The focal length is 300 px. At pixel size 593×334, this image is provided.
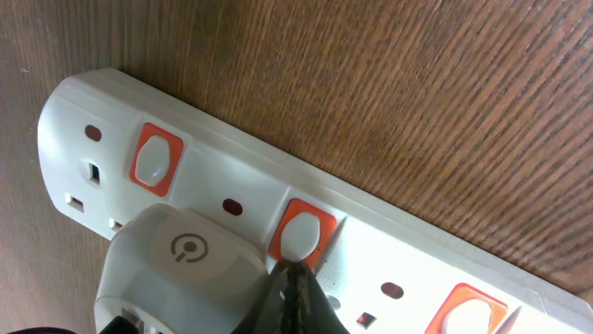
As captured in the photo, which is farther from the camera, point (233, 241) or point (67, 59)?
point (67, 59)

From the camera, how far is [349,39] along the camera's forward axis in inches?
3.42

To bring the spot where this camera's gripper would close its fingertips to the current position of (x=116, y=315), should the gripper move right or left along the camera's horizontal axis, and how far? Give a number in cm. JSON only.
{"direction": "left", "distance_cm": 4.6}

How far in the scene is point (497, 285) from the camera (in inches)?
3.41

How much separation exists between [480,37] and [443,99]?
0.057ft

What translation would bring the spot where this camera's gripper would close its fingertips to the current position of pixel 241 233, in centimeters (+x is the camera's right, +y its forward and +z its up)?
(-1.7, 0.4, 1.3)

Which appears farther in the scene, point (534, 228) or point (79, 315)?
point (79, 315)

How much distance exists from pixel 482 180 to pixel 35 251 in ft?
1.001

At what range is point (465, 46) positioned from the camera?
0.257ft

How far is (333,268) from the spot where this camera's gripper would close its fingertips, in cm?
1.3

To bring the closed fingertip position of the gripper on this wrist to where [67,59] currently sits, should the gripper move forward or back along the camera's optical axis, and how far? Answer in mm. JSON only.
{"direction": "forward", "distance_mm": 34}

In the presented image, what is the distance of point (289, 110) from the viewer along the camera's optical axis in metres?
0.103

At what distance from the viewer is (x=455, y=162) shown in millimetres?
92

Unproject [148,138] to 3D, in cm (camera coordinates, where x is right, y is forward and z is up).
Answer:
(-4.7, 9.6, 0.9)

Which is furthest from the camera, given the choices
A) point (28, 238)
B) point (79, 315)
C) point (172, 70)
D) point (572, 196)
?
point (79, 315)

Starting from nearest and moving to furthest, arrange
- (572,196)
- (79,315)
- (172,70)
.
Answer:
(572,196), (172,70), (79,315)

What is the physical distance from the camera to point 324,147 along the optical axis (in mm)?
105

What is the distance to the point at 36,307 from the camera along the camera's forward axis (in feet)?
0.971

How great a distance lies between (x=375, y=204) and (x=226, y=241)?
0.160ft

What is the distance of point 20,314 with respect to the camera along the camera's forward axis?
1.064ft

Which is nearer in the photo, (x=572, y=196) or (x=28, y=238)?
(x=572, y=196)

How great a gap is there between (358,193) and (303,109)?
3.3cm

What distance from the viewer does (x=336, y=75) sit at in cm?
9.3

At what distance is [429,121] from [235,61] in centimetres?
6.5

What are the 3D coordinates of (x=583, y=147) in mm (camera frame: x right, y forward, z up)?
(77, 79, 5)

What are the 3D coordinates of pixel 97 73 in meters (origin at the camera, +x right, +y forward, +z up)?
(-0.069, 0.105, 0.032)

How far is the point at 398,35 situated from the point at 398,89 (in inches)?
0.58
